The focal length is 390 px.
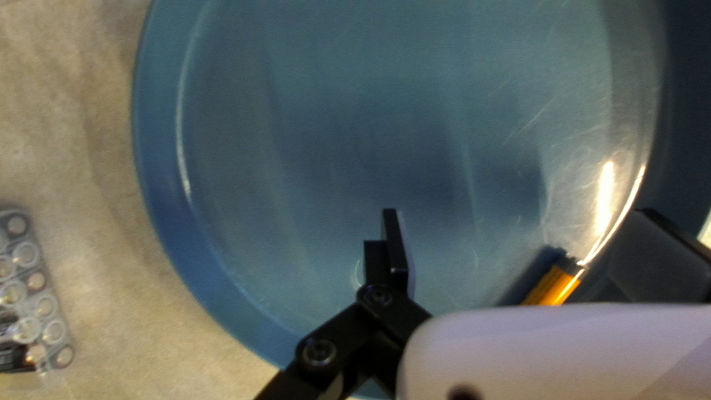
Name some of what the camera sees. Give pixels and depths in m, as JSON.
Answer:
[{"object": "dish", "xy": [159, 170], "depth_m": 0.180}]

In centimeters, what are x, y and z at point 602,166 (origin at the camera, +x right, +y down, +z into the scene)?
(11.5, -1.9, 18.0)

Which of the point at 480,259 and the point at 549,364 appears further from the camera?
the point at 480,259

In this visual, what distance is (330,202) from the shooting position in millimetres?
195

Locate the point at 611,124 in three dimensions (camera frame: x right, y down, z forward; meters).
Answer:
(0.116, -0.037, 0.175)

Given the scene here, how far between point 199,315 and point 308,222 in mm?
88

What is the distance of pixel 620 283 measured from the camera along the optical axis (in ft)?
0.487

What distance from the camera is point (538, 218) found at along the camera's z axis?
7.43 inches

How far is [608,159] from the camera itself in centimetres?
17.9

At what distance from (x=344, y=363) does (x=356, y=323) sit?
0.039ft

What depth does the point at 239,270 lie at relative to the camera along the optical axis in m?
0.205

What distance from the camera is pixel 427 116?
18.0 cm

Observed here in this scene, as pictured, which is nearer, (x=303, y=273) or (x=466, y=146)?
(x=466, y=146)

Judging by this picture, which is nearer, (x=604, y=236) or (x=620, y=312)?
(x=620, y=312)

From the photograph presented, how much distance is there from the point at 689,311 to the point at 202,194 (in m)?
0.187

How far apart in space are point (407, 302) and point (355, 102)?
109 millimetres

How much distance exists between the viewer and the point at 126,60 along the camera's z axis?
0.612 feet

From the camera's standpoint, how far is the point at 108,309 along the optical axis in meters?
0.224
